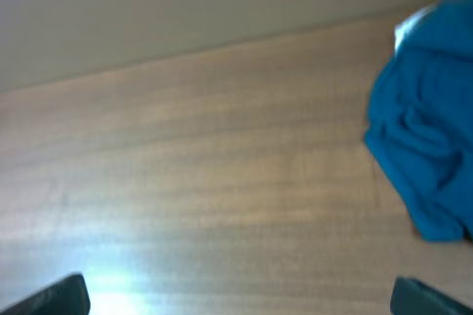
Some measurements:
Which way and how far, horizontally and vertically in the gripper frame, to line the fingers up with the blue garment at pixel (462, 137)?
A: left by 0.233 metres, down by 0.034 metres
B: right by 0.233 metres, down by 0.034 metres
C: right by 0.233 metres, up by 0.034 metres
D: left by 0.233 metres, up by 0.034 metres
B
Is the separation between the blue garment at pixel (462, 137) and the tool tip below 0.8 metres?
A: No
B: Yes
B
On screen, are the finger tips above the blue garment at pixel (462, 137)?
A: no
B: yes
A
